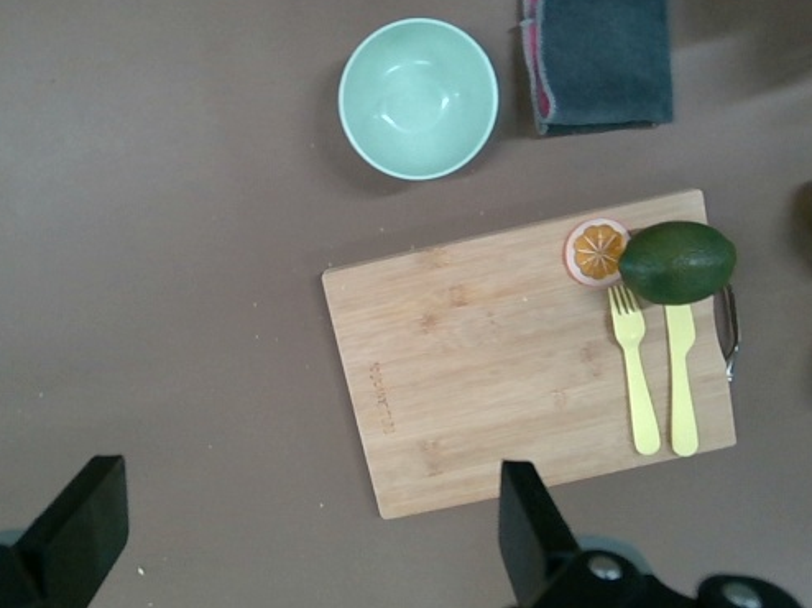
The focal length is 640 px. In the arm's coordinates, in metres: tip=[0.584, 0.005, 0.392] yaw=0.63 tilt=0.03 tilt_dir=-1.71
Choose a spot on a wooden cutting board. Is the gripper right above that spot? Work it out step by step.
Wooden cutting board: at (482, 357)
Going straight down, the gripper lands at: (352, 252)
Offset right in the image ≈ 0.113 m
Offset up in the image ≈ -0.093 m
Image right, in the arm's axes = (cos(yaw), sin(yaw)) = (cos(0.63), sin(0.63)) = (0.808, 0.589)
Image up, in the arm's axes = (-sin(yaw), cos(yaw)) = (-0.589, 0.808)
Move = offset right × image right + offset up × image up = 0.113 × (0.808, 0.589) + (-0.093) × (-0.589, 0.808) = (0.146, -0.009) m
Target = tip + move = (0.584, 0.005) + (0.146, -0.009) = (0.730, -0.004) m
Length of the move = √(0.146² + (-0.009)²) = 0.146 m
Lined up (within 0.02 m)? 0.146 ≥ 0.02, so no
